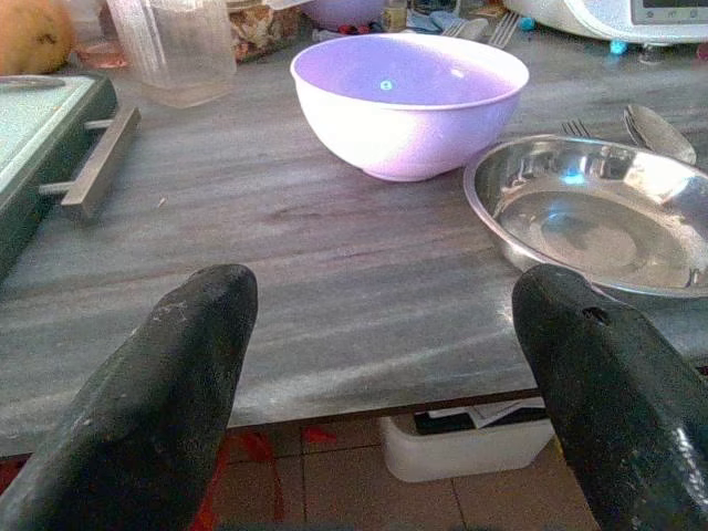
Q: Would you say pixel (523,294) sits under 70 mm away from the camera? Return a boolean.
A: false
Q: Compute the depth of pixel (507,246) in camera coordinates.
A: 194 mm
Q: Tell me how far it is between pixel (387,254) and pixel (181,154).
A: 172 mm
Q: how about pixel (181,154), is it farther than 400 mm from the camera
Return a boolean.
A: false
